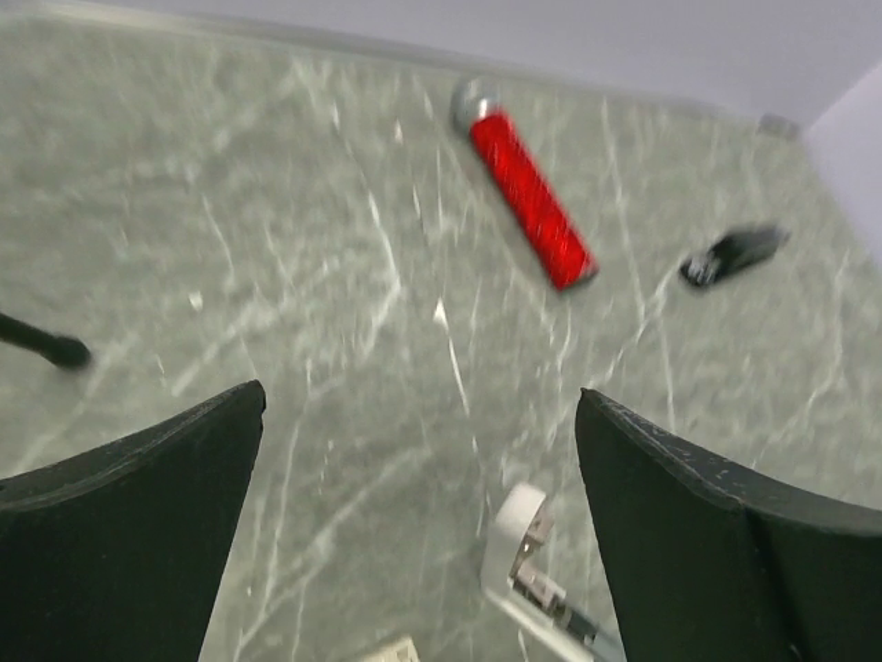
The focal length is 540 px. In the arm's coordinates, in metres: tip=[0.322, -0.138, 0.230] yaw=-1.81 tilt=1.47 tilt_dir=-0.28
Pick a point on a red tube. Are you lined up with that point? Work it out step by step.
Red tube: pixel (531, 200)
Where the gripper would land if lowered straight down: (311, 549)
Offset right in the picture: about 0.146 m
Offset up in the picture: about 0.296 m
Picture right, in the arm's axes = (cos(yaw), sin(yaw)) = (cos(-1.81), sin(-1.81)) = (-0.237, -0.972)
Picture up, in the arm's axes = (-sin(yaw), cos(yaw)) = (0.972, -0.237)
Move = offset right * picture right + offset up * picture up = 0.146 * (-0.237, -0.972) + 0.296 * (0.972, -0.237) = (0.253, -0.212) m
Target = tip + move = (0.322, -0.138) + (0.253, -0.212) = (0.575, -0.350) m
Length of the move = sqrt(0.253^2 + (-0.212)^2) = 0.330 m
Lined up (within 0.02 m)? 0.330 >= 0.02, so no
